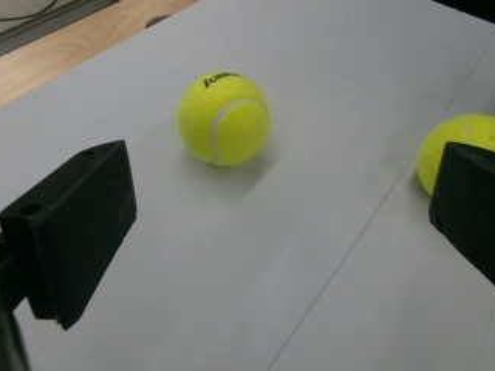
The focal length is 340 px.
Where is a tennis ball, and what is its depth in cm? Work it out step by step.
Pixel: (223, 116)
Endpoints: (223, 73), (223, 164)
Size in the image = 164 - 73 = 91 px
Real size ≈ 6.1 cm
Depth = focal length × real size / size in the image = 340 × 6.1 / 91 = 22.8 cm
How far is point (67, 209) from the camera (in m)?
0.067
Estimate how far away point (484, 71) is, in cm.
35.2
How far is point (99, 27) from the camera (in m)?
0.398
